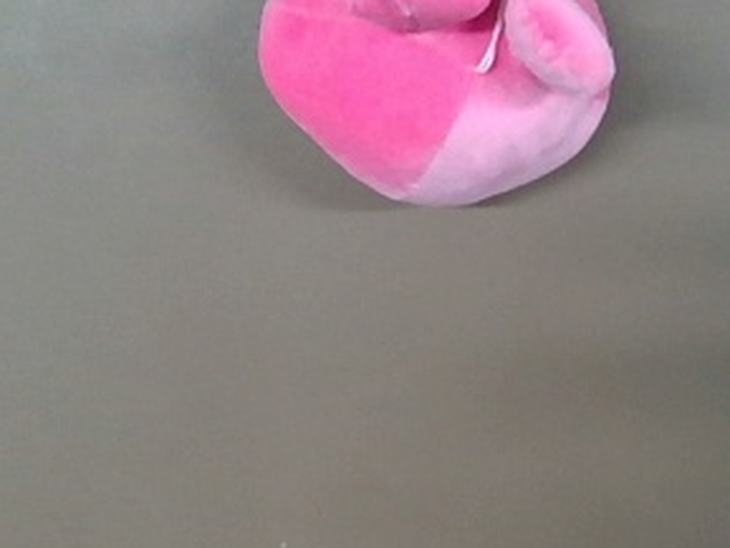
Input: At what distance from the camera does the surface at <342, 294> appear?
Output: 0.628 meters
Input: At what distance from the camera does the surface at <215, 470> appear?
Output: 0.655 meters
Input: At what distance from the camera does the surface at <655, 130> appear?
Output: 0.598 meters
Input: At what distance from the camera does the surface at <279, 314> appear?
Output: 0.633 meters
